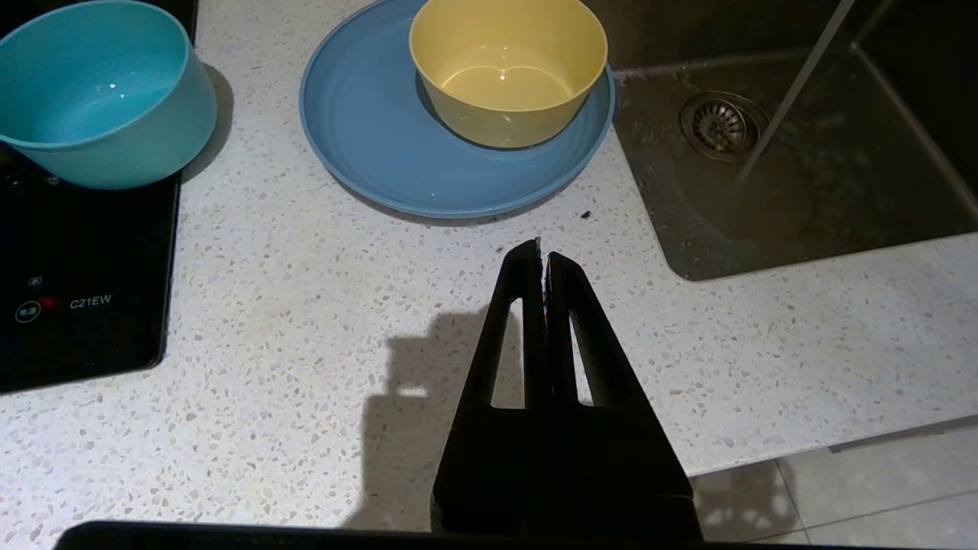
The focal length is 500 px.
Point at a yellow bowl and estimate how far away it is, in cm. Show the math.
Location: (510, 54)
Edges: (420, 74), (600, 74)
Size in pixels = 600 - 420 = 180 px
Actual size ≈ 11.4 cm
Depth = focal length * actual size / size in pixels = 500 * 11.4 / 180 = 31.7 cm
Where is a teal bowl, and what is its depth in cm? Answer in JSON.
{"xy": [107, 90], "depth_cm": 32.4}
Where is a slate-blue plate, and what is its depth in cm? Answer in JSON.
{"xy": [436, 176], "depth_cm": 31.0}
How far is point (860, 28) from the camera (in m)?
0.67
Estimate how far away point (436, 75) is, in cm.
33.3
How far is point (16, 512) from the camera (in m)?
0.23
